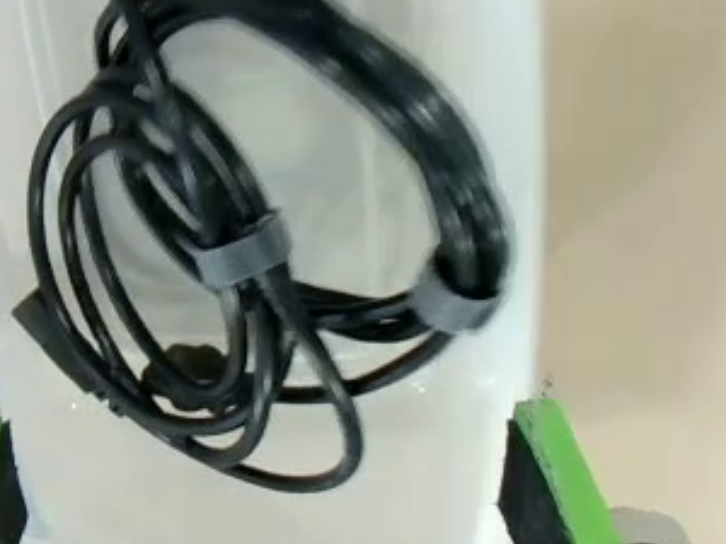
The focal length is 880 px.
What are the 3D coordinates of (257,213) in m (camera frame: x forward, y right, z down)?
(0.228, -0.027, -0.015)

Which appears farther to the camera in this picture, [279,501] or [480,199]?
[279,501]

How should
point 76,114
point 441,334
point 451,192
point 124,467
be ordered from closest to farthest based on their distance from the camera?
1. point 451,192
2. point 441,334
3. point 76,114
4. point 124,467

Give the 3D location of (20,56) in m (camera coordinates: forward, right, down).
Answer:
(0.293, -0.123, -0.077)

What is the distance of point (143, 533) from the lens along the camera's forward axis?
416 millimetres

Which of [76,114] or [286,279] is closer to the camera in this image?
[286,279]

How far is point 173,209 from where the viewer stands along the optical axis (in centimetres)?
28.2

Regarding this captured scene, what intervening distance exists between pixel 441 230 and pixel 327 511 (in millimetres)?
238

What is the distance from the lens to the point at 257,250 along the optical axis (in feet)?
0.730

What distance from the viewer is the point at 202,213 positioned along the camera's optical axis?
224 millimetres

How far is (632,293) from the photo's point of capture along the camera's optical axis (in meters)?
0.331

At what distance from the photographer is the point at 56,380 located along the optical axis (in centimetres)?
35.2

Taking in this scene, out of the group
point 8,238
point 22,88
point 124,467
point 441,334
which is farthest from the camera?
point 124,467

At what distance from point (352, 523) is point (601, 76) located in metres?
0.230

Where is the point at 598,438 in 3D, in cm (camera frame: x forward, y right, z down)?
(36.5, 10.2, 7.2)

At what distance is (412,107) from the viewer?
7.27 inches

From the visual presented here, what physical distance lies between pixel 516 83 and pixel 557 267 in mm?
156

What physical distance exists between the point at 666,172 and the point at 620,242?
0.032m

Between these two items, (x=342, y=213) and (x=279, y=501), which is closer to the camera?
(x=342, y=213)

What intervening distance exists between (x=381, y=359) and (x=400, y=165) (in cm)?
8.4

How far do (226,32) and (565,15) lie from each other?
0.378 feet

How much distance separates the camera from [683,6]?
27.6cm

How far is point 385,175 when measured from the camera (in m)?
0.309
